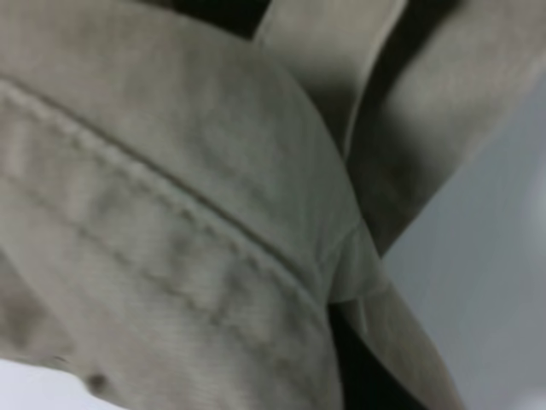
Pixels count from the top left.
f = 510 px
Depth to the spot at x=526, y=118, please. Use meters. 0.192 meters
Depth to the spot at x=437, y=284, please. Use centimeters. 21.4 centimeters
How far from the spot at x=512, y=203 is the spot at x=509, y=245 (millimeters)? 17 millimeters
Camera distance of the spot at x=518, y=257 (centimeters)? 20.6 centimeters
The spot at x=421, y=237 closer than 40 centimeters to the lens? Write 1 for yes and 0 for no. 1
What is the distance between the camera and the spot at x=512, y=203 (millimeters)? 201 millimeters
